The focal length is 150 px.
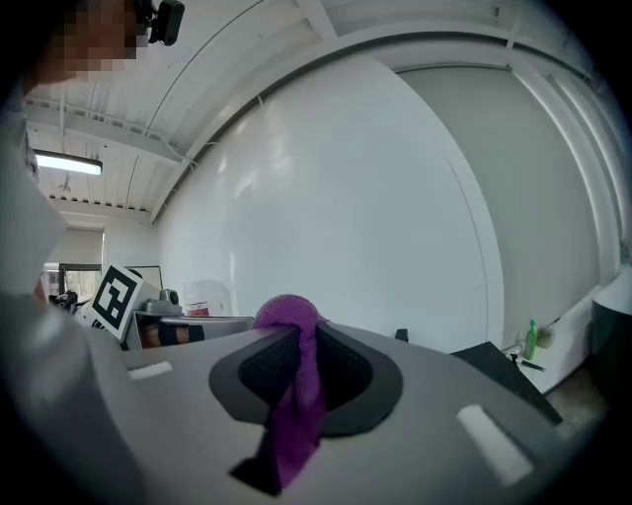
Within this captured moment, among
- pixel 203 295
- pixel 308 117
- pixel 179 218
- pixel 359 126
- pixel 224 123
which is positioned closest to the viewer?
pixel 359 126

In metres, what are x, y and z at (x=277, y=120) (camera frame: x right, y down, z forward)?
(-0.287, -0.973, 0.891)

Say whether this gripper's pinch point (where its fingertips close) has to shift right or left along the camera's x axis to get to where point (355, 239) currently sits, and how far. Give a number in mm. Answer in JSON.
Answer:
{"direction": "right", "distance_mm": 181}

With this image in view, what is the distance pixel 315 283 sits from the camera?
730 millimetres

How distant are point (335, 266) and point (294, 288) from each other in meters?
0.254

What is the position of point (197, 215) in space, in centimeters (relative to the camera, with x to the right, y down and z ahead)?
(-120.8, -35.7, 127.0)

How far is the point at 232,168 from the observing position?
3.487 ft

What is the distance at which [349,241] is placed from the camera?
670 mm

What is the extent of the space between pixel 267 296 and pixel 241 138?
1336 mm

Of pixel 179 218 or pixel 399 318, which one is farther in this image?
pixel 179 218

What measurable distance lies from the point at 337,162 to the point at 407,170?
345 mm

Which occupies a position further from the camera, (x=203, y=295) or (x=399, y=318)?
(x=203, y=295)

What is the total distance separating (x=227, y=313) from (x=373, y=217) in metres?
1.191

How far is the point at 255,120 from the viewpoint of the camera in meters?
1.003

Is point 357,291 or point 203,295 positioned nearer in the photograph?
point 357,291

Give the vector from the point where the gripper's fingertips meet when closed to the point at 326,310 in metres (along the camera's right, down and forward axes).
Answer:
(0.056, 0.241, 0.595)

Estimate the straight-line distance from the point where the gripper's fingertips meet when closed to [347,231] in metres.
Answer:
0.604

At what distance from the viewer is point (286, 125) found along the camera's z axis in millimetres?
852

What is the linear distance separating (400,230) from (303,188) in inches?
20.87

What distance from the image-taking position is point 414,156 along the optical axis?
21.63 inches

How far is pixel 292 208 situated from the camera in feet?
2.620

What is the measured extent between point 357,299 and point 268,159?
102.1 cm

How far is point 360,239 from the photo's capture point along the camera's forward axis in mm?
648

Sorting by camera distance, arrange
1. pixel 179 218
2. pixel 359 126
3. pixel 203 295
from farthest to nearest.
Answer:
pixel 179 218, pixel 203 295, pixel 359 126

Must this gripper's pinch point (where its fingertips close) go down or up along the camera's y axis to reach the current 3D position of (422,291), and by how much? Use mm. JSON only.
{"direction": "down", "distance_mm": 118}

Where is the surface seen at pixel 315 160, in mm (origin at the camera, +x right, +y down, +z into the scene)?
(-5, -501, 753)

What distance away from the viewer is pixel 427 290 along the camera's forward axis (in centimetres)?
52.6
